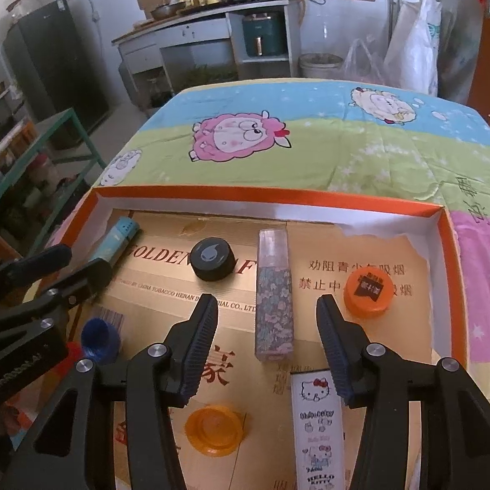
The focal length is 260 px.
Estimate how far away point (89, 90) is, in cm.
176.7
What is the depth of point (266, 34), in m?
1.158
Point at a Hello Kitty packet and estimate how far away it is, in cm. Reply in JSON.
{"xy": [318, 419], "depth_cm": 10.0}
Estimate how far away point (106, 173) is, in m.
0.280
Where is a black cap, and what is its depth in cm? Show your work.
Pixel: (212, 259)
Endpoints: (193, 269), (231, 249)
Apparent size = sqrt((231 - 193)^2 + (269 - 249)^2) = 43 px
True size: about 2.8 cm
Depth = focal length * true size / apparent size = 260 * 2.8 / 43 = 16.9 cm
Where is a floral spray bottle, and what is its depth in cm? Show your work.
Pixel: (274, 298)
Endpoints: (256, 294), (291, 295)
Apparent size = sqrt((291 - 256)^2 + (295 - 294)^2) = 35 px
True size: about 1.9 cm
Depth = focal length * true size / apparent size = 260 * 1.9 / 35 = 14.1 cm
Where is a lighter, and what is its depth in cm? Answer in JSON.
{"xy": [118, 240], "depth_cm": 18.5}
